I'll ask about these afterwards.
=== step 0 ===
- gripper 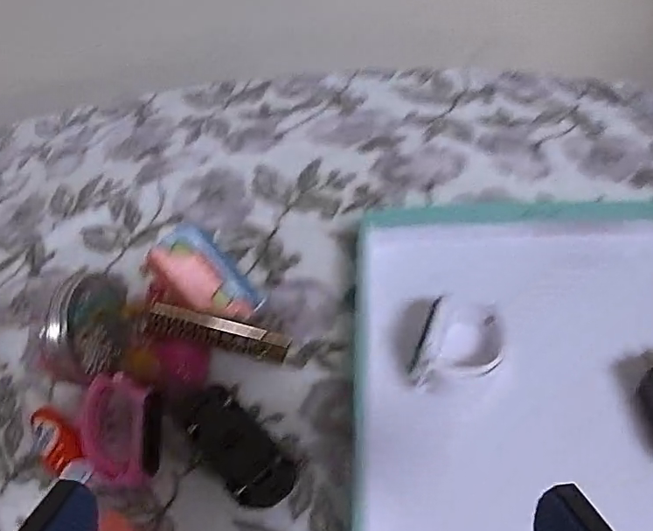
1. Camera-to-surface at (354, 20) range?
19.2 inches.
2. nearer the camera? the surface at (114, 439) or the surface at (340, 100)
The surface at (114, 439).
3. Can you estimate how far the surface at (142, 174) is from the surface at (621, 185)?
15.7 inches.
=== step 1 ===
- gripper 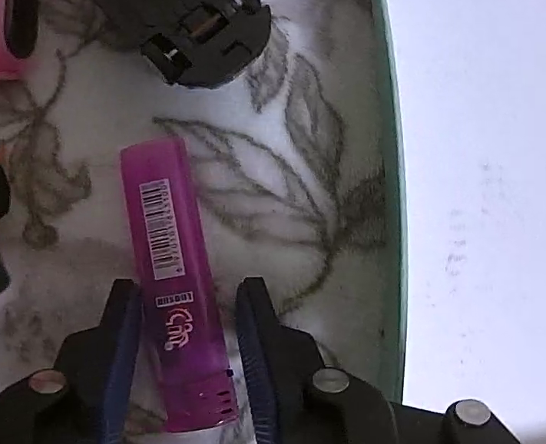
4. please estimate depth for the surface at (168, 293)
4.7 inches.
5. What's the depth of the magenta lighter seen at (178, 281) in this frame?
4.7 inches.
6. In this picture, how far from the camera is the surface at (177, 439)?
4.9 inches.
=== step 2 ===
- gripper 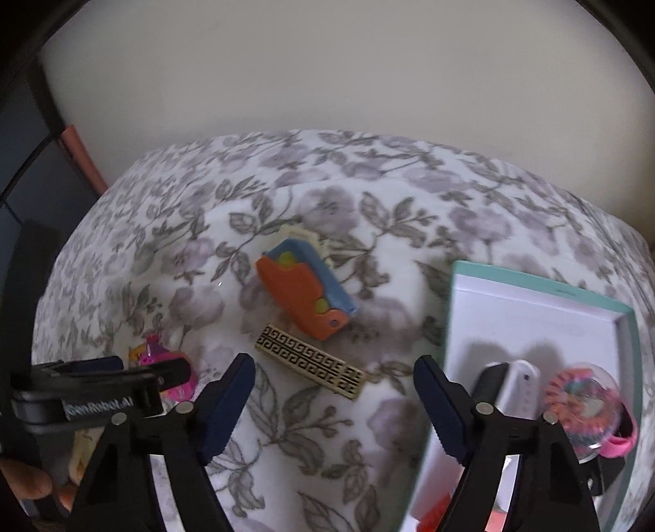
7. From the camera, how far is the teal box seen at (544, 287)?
5.9 inches.
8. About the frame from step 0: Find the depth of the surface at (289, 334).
12.6 inches.
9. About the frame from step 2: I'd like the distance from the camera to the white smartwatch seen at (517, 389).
5.2 inches.
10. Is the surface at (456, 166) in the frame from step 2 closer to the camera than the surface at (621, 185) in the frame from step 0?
Yes.
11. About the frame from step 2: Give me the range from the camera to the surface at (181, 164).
15.7 inches.
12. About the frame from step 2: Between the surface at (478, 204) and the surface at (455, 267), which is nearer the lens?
The surface at (455, 267).
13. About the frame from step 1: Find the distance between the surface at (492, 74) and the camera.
5.3 inches.
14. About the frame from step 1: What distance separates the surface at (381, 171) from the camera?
5.3 inches.
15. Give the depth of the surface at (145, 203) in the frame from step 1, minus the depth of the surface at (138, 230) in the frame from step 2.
-7.1 inches.
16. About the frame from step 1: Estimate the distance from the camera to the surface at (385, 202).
5.2 inches.
